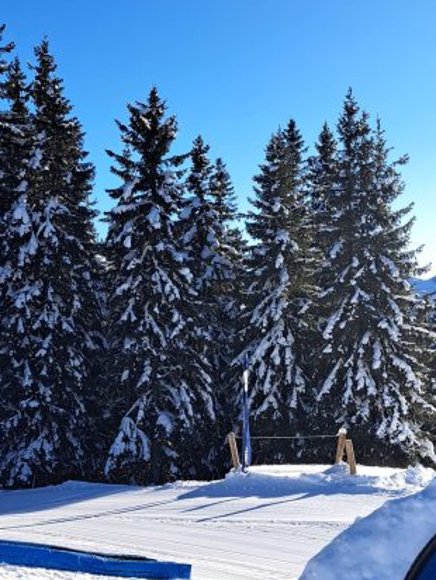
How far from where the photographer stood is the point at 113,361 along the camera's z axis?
26.0 meters

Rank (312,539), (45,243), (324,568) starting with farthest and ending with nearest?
(45,243) > (312,539) > (324,568)

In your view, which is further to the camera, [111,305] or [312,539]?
[111,305]

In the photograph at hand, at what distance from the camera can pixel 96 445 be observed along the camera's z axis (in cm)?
2651

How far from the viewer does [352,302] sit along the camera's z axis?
89.0 feet

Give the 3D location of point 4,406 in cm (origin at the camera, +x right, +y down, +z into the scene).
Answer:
(-652, 358, 2383)

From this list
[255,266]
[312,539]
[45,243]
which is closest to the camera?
[312,539]

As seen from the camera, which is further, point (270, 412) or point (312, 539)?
point (270, 412)

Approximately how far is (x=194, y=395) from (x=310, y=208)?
11.9m

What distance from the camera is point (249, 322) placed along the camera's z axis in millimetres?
28857

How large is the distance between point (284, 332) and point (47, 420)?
29.4 ft

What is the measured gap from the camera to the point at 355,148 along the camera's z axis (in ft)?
97.2

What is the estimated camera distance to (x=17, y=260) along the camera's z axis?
24.2 metres

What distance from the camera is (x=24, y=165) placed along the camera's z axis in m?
25.1

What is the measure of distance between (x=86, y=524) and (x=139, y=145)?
14.9m

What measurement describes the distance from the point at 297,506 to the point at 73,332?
1168 cm

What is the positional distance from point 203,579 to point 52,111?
71.0 feet

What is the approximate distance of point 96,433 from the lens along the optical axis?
86.1ft

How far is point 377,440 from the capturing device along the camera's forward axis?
85.5 feet

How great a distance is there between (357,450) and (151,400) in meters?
7.64

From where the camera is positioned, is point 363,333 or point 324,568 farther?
point 363,333

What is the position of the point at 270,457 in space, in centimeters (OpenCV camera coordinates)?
(196, 616, 2829)

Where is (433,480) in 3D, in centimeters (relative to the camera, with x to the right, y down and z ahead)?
(121, 107, 426)
